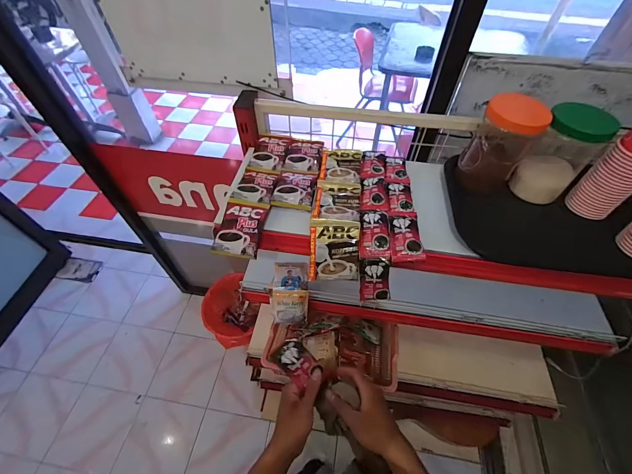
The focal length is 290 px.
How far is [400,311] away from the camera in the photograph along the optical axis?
2.336 ft

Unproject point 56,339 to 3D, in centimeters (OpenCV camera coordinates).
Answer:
(-141.4, 55.5, 159.9)

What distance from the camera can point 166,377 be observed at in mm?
1476

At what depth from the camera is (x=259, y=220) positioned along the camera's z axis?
51.9 centimetres

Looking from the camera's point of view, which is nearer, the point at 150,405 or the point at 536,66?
the point at 536,66

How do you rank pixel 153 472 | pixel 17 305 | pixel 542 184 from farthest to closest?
pixel 17 305
pixel 153 472
pixel 542 184

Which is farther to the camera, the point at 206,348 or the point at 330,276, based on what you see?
the point at 206,348

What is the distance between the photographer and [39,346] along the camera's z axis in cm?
157.6

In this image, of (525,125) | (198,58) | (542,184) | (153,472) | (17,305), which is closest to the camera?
(525,125)

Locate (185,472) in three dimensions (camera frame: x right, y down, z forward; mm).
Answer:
(-565, 1021, 1276)

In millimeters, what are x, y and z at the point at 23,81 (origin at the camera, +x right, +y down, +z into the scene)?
(-753, -399, 756)

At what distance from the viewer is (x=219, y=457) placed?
1361mm

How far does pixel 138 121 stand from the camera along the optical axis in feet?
7.891

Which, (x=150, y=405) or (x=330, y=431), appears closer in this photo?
(x=330, y=431)

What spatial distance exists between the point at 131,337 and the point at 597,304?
1.886 m

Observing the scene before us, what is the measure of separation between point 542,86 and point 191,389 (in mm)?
1728

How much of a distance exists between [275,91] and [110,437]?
1707 mm

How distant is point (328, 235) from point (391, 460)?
13.57 inches

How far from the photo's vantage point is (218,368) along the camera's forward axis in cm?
147.4

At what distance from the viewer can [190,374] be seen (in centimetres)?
148.6

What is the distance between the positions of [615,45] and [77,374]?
284.0cm

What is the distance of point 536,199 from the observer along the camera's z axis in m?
0.564

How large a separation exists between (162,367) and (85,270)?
83.1cm
